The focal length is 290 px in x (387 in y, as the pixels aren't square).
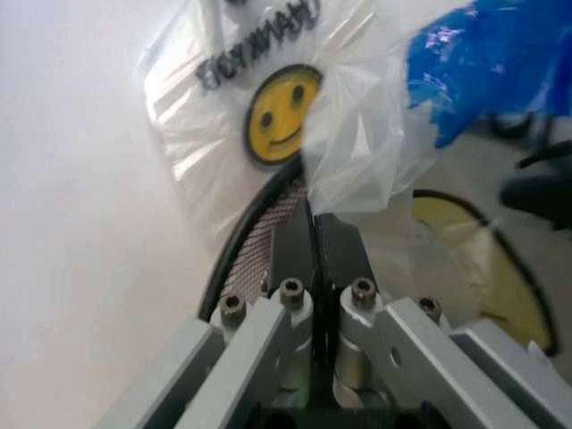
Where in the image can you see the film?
(357, 151)

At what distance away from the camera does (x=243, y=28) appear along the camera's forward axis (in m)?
0.358

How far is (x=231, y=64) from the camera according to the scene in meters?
0.358

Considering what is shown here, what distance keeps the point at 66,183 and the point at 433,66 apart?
0.407 meters

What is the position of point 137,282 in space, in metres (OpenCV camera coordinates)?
(-0.210, 0.070, 0.415)

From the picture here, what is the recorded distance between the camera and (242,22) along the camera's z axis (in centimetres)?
35.6

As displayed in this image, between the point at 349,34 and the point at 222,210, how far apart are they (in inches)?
9.72

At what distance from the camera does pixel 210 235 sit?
1.281 feet

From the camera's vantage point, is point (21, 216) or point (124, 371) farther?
point (124, 371)

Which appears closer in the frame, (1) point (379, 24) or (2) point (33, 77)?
(2) point (33, 77)

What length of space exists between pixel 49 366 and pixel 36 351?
0.024m

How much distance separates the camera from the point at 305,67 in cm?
39.5

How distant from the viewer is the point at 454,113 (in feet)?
0.452

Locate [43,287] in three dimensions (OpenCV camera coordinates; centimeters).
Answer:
(-31.6, 6.8, 37.9)

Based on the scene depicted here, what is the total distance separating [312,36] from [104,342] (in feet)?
1.436

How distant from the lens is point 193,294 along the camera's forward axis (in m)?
0.446

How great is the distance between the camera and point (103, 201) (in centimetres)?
37.7

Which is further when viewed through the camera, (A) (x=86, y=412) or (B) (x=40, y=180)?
(A) (x=86, y=412)
